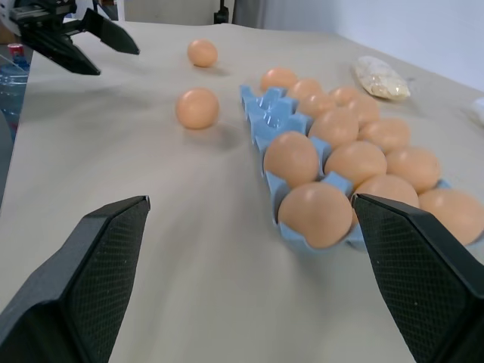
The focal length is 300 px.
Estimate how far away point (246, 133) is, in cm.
32.0
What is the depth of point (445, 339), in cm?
6.1
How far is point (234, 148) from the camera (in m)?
0.292
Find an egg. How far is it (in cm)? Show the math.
Location: (314, 209)
Opposite edges: (290, 191), (345, 234)
Size in pixels = √((345 − 290)² + (234 − 191)²) = 70 px
Real size ≈ 4.3 cm
Depth = focal length × real size ÷ size in pixels = 300 × 4.3 ÷ 70 = 18.4 cm
